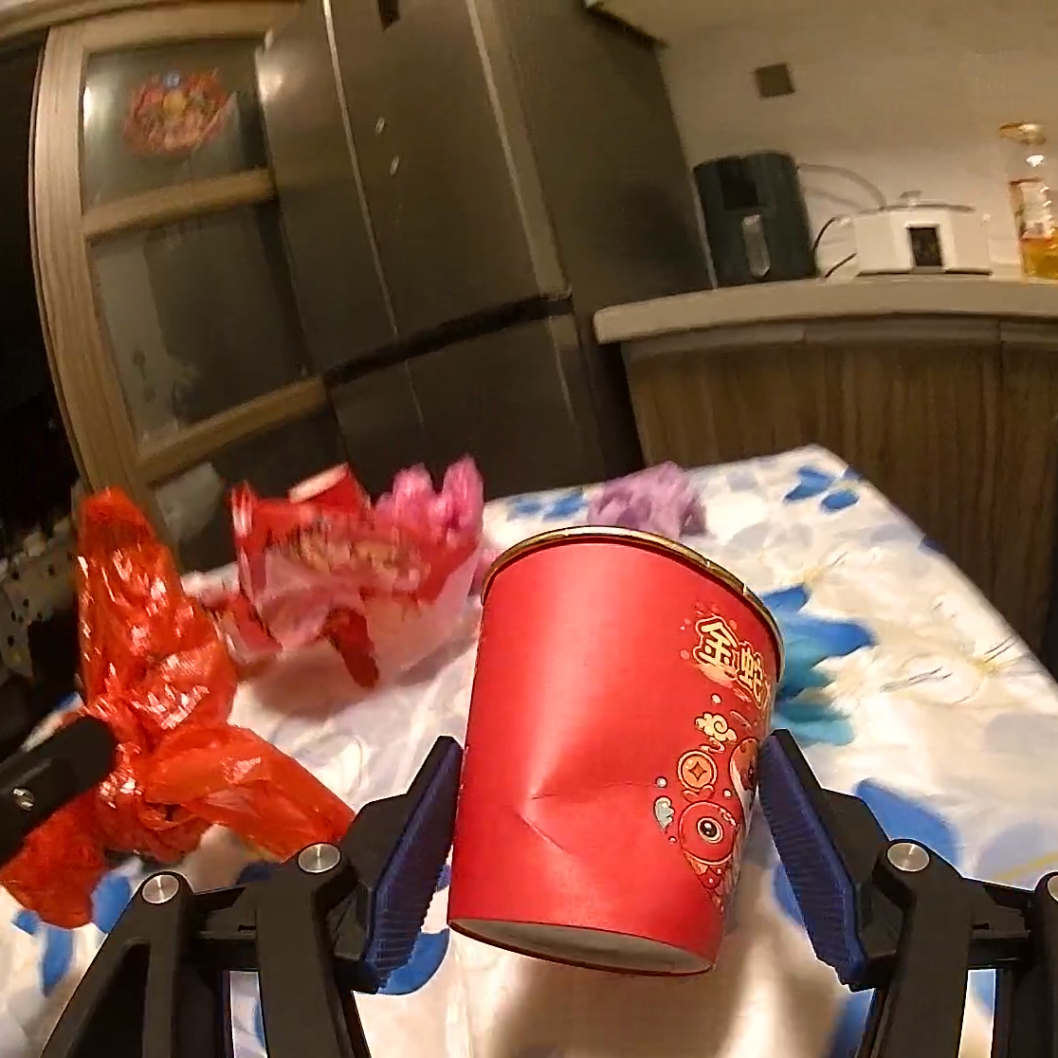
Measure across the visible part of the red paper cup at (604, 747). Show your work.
True span ≈ 5.7 cm
Opposite edges: (468, 731), (755, 766)
Span in the image = √((755 − 468)² + (766 − 731)²) = 289 px
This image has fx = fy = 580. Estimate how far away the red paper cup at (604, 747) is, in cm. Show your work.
Distance = focal length × true span ÷ span in the image = 580 × 5.7 ÷ 289 = 11.4 cm
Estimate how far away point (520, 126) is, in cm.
67.0
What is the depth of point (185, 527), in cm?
101.0
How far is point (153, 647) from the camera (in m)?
0.14
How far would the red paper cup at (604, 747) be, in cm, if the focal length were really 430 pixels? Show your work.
Distance = focal length × true span ÷ span in the image = 430 × 5.7 ÷ 289 = 8.5 cm
